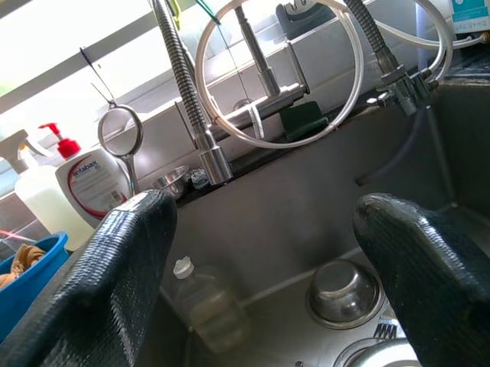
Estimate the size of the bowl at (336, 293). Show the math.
Real span ~ 9.9 cm
Edges: (311, 282), (377, 311)
Apparent span = sqrt((377 - 311)**2 + (311 - 282)**2) = 72 px
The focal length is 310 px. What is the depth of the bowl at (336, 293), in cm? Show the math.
Depth = focal length * real span / apparent span = 310 * 9.9 / 72 = 42.6 cm
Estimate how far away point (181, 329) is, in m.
0.511
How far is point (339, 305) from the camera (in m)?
0.444
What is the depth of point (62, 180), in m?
0.459
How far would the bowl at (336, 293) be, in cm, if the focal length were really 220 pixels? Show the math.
Depth = focal length * real span / apparent span = 220 * 9.9 / 72 = 30.2 cm
